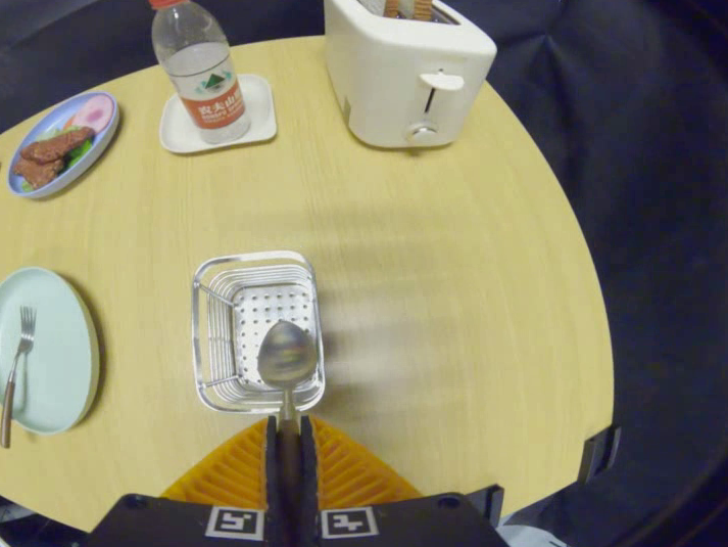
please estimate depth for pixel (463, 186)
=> About 34.5 cm.
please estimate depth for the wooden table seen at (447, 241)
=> About 32.0 cm.
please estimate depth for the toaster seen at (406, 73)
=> About 21.2 cm.
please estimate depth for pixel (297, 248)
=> About 29.5 cm.
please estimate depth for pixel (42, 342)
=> About 21.6 cm.
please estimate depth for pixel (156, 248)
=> About 27.5 cm.
